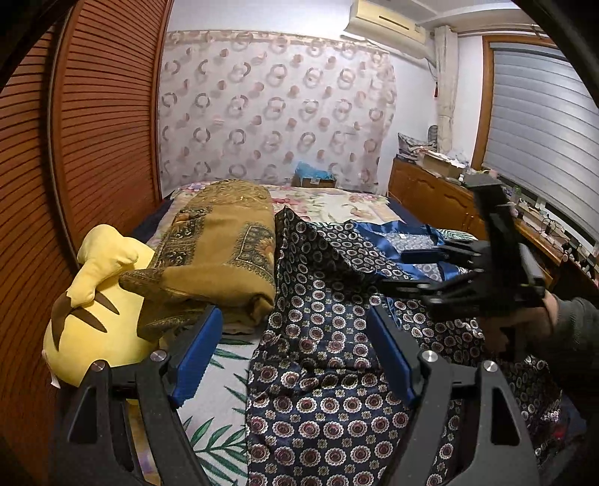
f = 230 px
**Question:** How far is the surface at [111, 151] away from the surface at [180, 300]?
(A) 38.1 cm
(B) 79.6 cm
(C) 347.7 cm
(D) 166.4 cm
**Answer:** (B) 79.6 cm

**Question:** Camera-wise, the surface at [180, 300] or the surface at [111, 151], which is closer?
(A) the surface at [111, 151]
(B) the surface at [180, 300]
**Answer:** (B) the surface at [180, 300]

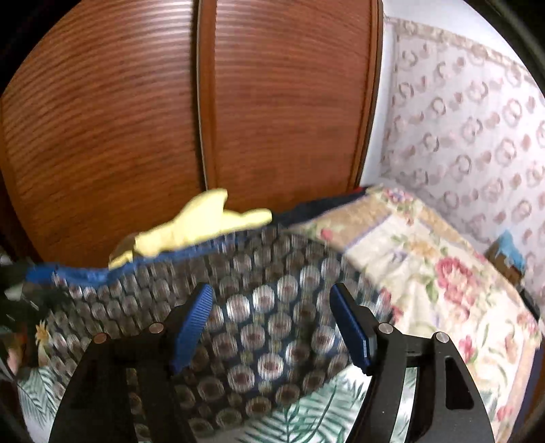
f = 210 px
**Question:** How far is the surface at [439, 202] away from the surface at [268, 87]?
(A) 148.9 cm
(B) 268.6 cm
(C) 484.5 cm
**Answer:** (A) 148.9 cm

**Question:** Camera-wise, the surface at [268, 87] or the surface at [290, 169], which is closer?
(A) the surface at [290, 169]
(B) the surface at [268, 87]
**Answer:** (B) the surface at [268, 87]

